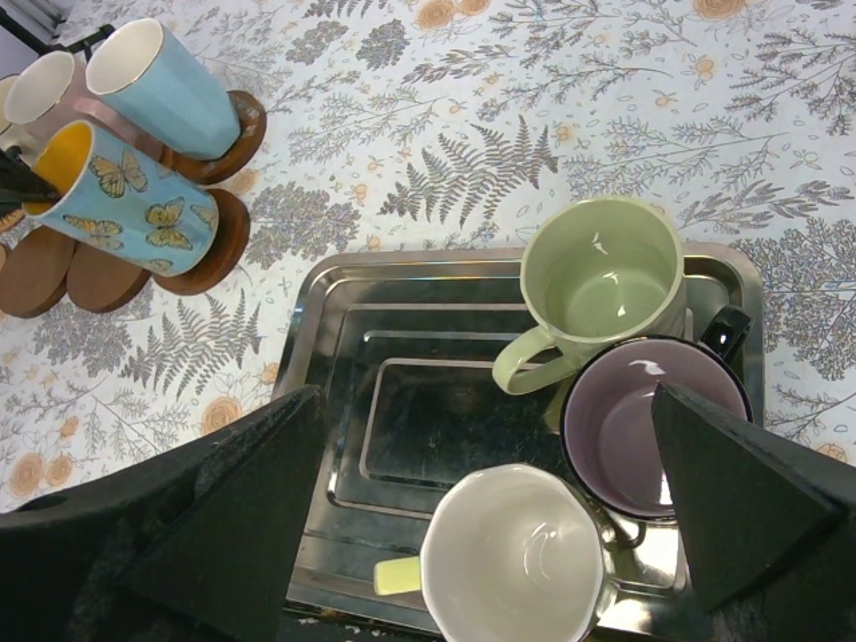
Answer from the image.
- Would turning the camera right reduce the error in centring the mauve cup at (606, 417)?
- yes
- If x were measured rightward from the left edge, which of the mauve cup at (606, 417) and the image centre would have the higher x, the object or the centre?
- the object
